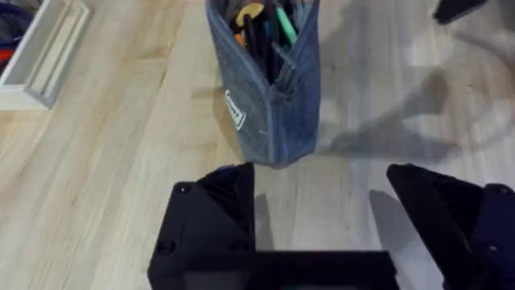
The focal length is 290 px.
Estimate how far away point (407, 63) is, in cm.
32.5
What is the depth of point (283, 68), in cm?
23.3
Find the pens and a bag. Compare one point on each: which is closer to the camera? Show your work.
Pens: pixel (265, 29), depth ≈ 33.2 cm
Bag: pixel (269, 105), depth ≈ 23.6 cm
Compare the depths: 23.6 < 33.2
Closer: bag
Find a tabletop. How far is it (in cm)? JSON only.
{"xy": [105, 185], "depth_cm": 31.8}
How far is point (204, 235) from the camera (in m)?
0.12
